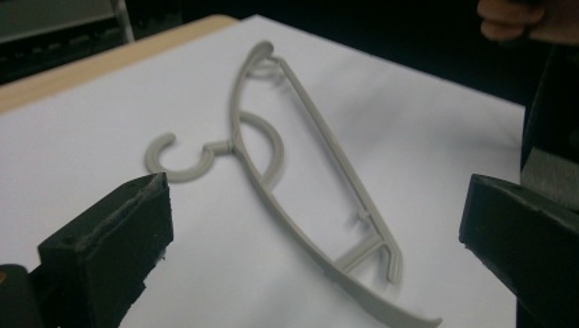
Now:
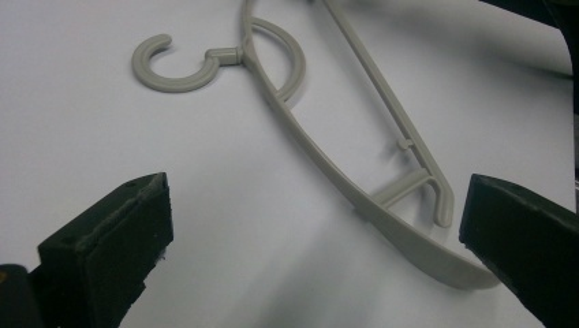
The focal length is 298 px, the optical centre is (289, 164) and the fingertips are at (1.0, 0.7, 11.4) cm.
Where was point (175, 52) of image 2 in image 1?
[178, 147]
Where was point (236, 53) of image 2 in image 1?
[228, 144]
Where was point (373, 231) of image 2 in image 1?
[339, 290]
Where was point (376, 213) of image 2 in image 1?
[340, 275]
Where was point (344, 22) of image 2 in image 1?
[312, 108]
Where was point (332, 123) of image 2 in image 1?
[306, 200]
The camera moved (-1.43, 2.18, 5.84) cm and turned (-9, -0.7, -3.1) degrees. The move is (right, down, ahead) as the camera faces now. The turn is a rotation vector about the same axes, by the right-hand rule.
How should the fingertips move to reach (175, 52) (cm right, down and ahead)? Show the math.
Same point in image 1: (178, 147)
Lens distortion: small
Without the rotation = (178, 147) rotated by (9, 0.7, 3.1) degrees = (182, 93)
Shift in y = 93 - 52 = 41 px
Pixels from centre = 93 - 164 = -71 px
Depth = (focal length · move down - pixels from centre · move ahead) / shift = (298 · 2.18 - (-71) · 5.84) / 41 = (649.64 - (-414.64)) / 41 = 1064.28 / 41 = 26.0 cm
Right of the camera = (x - centre x) · depth / focal length = (175 - 289) · 26.0 / 298 = -9.9 cm
Down from the camera = (y - centre y) · depth / focal length = (52 - 164) · 26.0 / 298 = -9.8 cm
From the fingertips = (right, down, depth) - fingertips = (-9.9, -9.8, 26.0) - (1.0, 0.7, 11.4) = (-10.9, -10.5, 14.6) cm
If I closed now, would that point be between the fingertips? no
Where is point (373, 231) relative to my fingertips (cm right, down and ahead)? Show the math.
Same point in image 1: (339, 290)
Lens distortion: small
Without the rotation = (339, 290) rotated by (9, 0.7, 3.1) degrees = (335, 240)
Shift in x = 335 - 373 = -38 px
Pixels from centre = 335 - 289 = 46 px
Depth = (focal length · move right - pixels from centre · move ahead) / shift = (298 · (-1.43) - 46 · 5.84) / (-38) = (-426.14 - 268.64) / (-38) = -694.78 / (-38) = 18.3 cm
Right of the camera = (x - centre x) · depth / focal length = (373 - 289) · 18.3 / 298 = 5.2 cm
Down from the camera = (y - centre y) · depth / focal length = (231 - 164) · 18.3 / 298 = 4.1 cm
From the fingertips = (right, down, depth) - fingertips = (5.2, 4.1, 18.3) - (1.0, 0.7, 11.4) = (4.2, 3.4, 6.9) cm
If I closed now, would that point be between the fingertips? no
